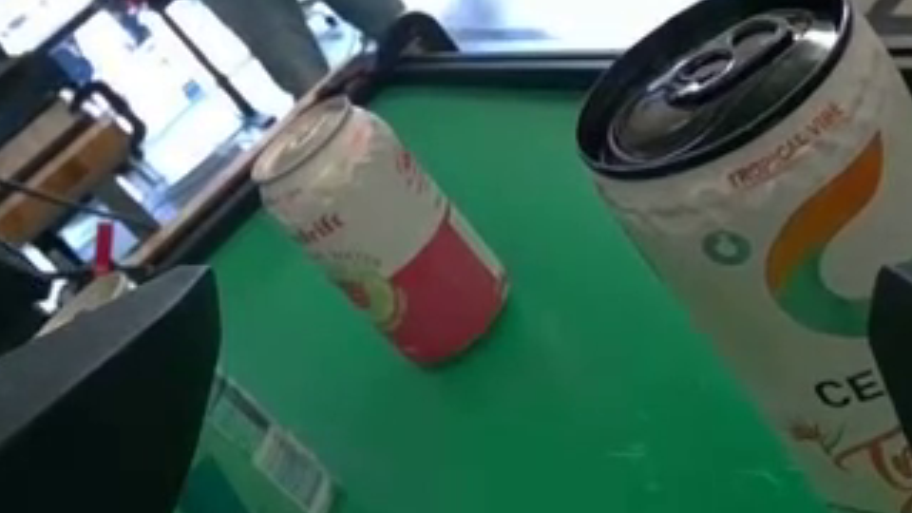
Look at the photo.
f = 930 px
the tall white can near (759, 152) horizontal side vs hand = Right.
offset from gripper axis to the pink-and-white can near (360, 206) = Left 0.063 m, then down 0.100 m.
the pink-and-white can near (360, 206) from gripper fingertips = 0.293 m.
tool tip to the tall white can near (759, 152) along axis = 0.051 m.
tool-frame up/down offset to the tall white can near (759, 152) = Up 0.003 m.
